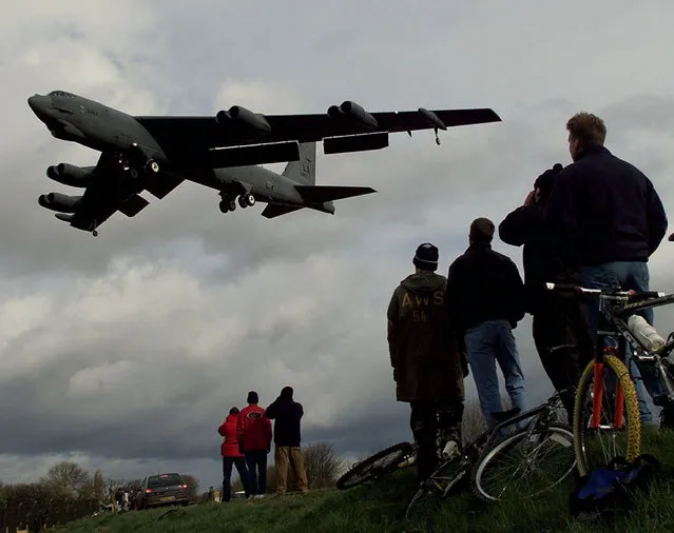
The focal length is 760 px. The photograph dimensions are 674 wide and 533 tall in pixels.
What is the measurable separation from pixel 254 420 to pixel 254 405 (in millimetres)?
440

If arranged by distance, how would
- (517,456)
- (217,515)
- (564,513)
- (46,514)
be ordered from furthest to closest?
(46,514) > (217,515) > (517,456) > (564,513)

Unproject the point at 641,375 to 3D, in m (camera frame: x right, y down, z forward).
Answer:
(1.59, 0.57, 3.97)

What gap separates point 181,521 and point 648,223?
8.43 meters

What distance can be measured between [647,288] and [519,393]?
5.53 ft

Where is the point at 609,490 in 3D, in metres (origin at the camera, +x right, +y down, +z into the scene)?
(1.33, 1.10, 3.72)

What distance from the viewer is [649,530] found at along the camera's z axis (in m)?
3.52

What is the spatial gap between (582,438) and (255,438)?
10038mm

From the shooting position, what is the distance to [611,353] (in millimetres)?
3943

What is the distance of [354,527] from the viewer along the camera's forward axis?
20.5 ft

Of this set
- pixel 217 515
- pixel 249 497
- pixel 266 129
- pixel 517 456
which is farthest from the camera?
pixel 266 129

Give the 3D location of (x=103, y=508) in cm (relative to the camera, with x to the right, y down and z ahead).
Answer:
(-1029, 1069, 3356)

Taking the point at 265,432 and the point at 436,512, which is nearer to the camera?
the point at 436,512

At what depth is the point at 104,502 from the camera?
3706cm

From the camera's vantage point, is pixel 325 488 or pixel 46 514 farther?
pixel 46 514

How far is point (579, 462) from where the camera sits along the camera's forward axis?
164 inches

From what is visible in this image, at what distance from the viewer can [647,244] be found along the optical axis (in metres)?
5.17

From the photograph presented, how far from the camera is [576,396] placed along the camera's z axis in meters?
4.28

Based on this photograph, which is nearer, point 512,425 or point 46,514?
point 512,425

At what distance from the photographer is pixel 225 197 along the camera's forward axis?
25.4 meters

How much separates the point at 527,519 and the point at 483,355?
196 cm

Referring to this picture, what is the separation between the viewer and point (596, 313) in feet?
16.4

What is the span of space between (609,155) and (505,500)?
249cm
